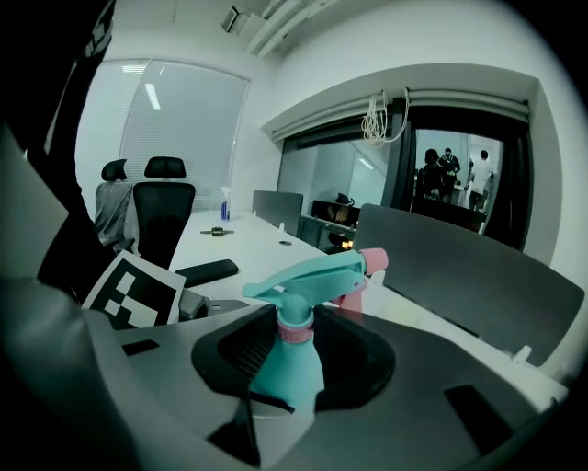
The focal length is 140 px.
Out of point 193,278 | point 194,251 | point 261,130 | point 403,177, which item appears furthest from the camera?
point 261,130

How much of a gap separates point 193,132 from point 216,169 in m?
0.459

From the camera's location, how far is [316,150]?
1.736m

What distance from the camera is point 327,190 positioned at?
1911 mm

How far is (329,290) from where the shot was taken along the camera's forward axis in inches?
3.62

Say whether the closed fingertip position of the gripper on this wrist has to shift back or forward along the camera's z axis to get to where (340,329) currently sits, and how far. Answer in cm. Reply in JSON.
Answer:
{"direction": "back", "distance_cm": 4.1}

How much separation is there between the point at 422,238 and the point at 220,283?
1.792 ft

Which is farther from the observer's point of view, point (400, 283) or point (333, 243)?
point (333, 243)

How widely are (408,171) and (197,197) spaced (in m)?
1.795

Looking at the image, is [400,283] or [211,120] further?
[211,120]

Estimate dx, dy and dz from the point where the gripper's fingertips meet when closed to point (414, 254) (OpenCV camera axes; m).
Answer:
(0.343, -0.006, 0.211)

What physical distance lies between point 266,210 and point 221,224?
14.59 inches

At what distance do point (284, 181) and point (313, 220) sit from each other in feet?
2.095

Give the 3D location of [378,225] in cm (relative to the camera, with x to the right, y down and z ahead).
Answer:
(26.7, -3.7, 40.6)

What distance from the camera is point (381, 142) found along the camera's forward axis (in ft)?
2.037

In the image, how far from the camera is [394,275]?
14.46 inches

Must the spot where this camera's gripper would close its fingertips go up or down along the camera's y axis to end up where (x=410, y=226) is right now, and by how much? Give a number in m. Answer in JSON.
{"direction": "up", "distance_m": 0.083}

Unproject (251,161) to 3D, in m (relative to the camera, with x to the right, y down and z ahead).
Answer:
(-0.500, -0.877, 1.452)

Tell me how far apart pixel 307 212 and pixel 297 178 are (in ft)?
1.741

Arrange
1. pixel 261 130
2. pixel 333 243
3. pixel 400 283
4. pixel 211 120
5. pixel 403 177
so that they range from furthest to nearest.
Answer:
pixel 333 243 > pixel 261 130 > pixel 211 120 > pixel 403 177 > pixel 400 283

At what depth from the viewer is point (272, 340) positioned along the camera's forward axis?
93 mm

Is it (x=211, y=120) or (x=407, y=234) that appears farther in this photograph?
(x=211, y=120)

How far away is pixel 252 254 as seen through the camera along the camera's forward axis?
0.515 meters

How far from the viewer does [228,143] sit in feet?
4.105

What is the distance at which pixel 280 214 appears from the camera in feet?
2.974

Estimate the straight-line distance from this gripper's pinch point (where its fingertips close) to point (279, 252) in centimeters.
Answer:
47.0

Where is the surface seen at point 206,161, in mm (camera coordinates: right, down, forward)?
(-916, -788, 1196)
